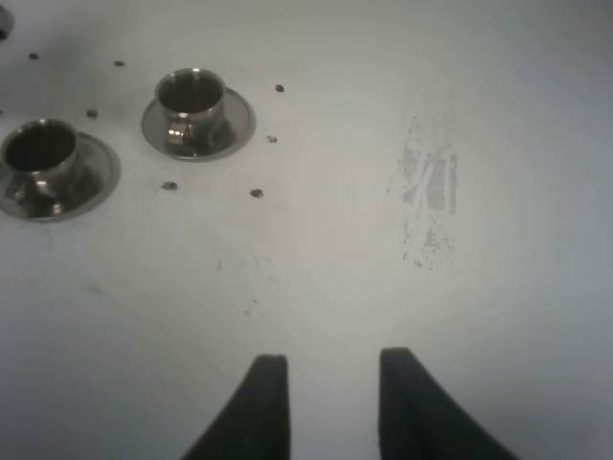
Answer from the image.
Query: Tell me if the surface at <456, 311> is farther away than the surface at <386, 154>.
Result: No.
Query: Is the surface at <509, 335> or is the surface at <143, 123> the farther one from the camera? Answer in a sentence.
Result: Out of the surface at <509, 335> and the surface at <143, 123>, the one further from the camera is the surface at <143, 123>.
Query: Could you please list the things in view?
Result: Metal cups, saucers, small dark bits, gripper fingers
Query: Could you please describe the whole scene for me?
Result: Two shiny metal cups sit on matching saucers on a pale, smooth surface, with several small dark bits scattered around them. The surface has some grey scuffed marks on the right, and part of another object shows at the top left corner. Two dark gripper fingers reach in from the bottom edge.
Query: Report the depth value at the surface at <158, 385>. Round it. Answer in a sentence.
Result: From the viewpoint of this photo, the surface at <158, 385> is 36 cm away.
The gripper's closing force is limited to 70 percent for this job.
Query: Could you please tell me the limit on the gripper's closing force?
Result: 70 percent
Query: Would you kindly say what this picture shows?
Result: It shows a pale surface with two metal cups on saucers, small dark bits scattered nearby, and a gripper's dark fingers at the bottom.
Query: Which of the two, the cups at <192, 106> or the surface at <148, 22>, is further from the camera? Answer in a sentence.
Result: Of the cups at <192, 106> and the surface at <148, 22>, the one sitting further away is the surface at <148, 22>.
